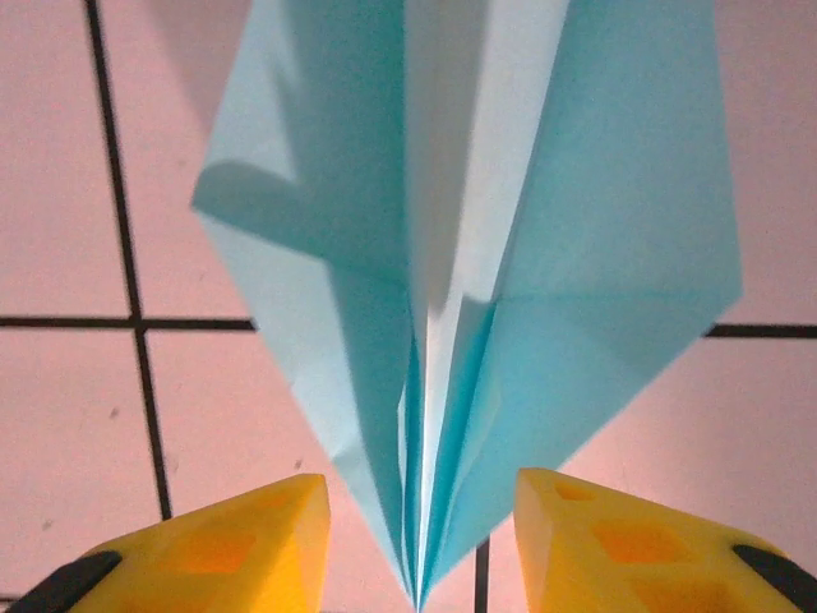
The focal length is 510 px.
Question: Gripper needs to go left or right to reach the paper plane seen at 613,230? Tell me briefly.
Answer: My answer: right.

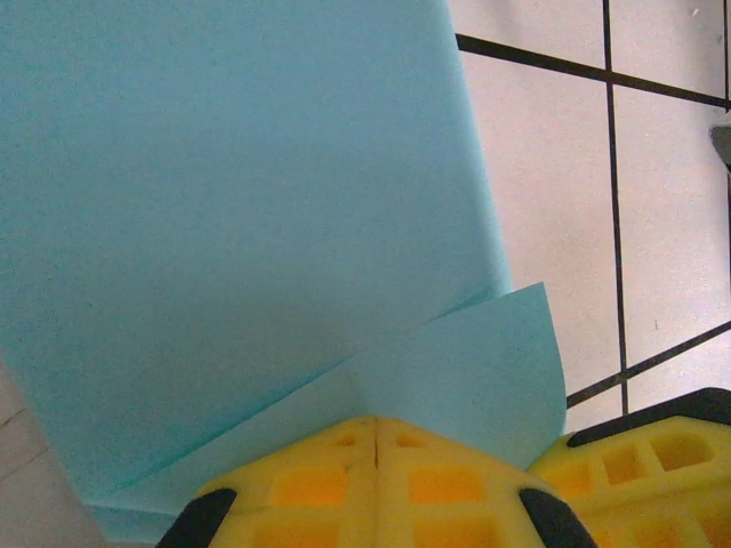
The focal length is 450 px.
Question: Gripper needs to go left or right to reach the paper seen at 230,206? Tell me briefly.
Answer: My answer: left.

